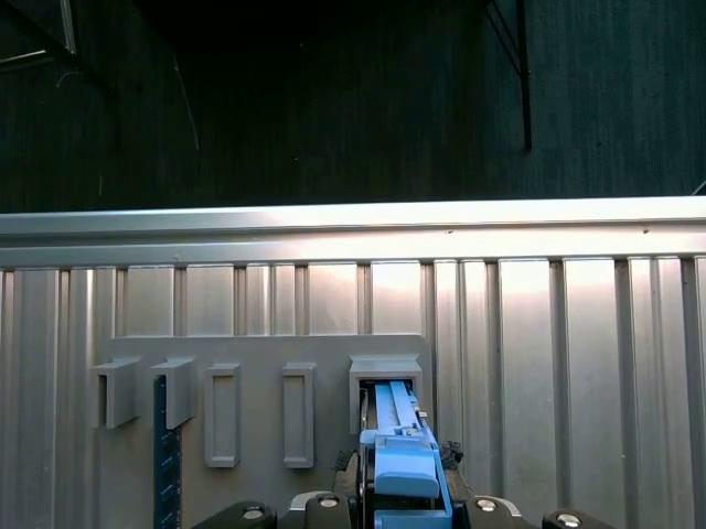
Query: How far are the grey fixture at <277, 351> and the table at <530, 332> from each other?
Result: Somewhere around 6.1 inches.
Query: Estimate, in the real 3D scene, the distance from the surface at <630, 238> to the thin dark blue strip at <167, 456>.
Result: approx 12.1 inches
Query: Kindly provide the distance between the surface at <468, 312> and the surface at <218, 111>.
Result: Close to 39.0 inches.
